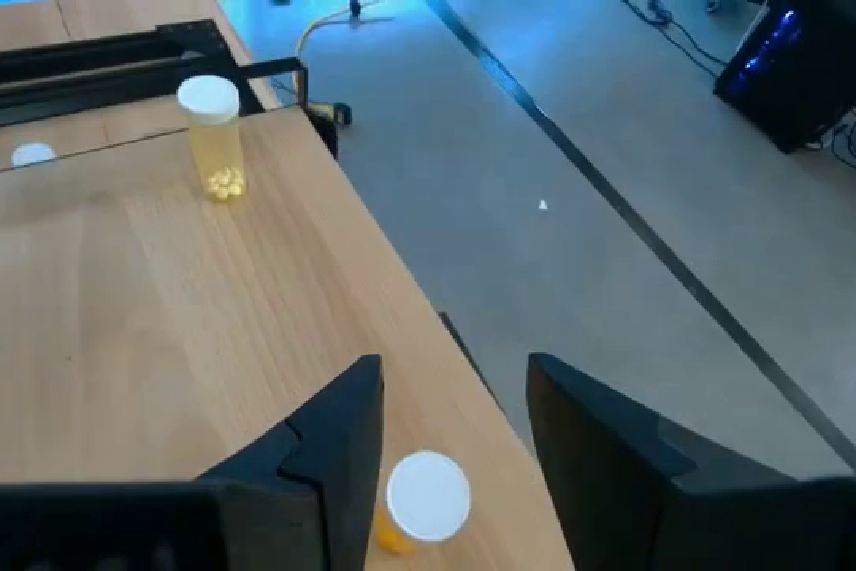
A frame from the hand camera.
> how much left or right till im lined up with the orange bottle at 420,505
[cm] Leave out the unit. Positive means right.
-0.9
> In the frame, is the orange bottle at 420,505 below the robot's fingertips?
yes
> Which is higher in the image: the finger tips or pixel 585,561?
the finger tips
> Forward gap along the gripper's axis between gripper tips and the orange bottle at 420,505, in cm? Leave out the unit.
2.6
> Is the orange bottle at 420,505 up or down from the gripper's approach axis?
down
